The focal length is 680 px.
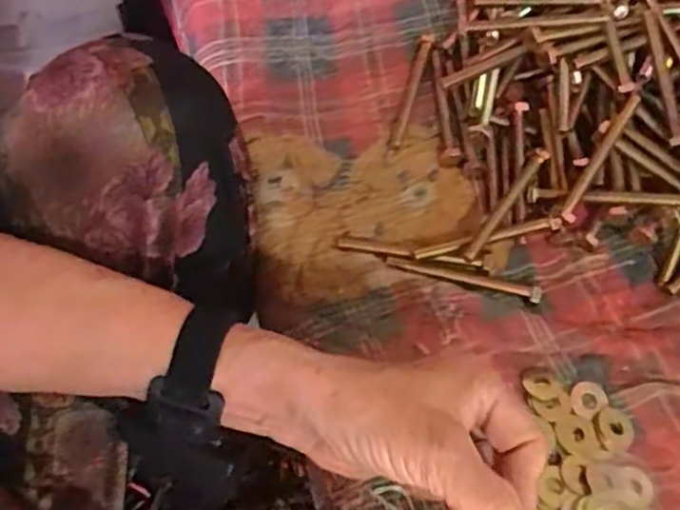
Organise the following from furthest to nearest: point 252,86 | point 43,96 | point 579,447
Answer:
point 252,86 → point 579,447 → point 43,96

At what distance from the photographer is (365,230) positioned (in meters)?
0.480

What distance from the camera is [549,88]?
0.505 m

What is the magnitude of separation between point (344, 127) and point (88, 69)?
0.217 m

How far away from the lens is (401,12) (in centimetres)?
57.3

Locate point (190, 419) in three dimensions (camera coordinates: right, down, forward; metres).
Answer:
(-0.070, 0.077, 0.318)

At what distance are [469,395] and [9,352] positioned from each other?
0.692 ft

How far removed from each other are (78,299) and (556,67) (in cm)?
37.1

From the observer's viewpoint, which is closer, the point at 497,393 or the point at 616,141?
the point at 497,393

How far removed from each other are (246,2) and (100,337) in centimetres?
34.6

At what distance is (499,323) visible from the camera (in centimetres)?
44.1

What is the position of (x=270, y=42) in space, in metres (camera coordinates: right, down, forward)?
(-0.056, -0.170, 0.546)

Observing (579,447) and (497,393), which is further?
(579,447)

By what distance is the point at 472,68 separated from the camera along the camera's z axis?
49.9 cm

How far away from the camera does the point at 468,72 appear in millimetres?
499

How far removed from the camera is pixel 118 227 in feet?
1.185

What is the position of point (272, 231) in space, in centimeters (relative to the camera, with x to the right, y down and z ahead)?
(-4.6, -1.6, 46.9)

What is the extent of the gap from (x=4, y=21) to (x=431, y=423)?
0.607 metres

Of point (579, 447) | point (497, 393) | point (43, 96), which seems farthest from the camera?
point (579, 447)

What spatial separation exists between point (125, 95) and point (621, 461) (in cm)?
35.5

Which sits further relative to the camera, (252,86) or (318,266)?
(252,86)

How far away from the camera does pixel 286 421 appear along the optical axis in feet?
1.022

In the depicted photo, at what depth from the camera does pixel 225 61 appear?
53.4 cm
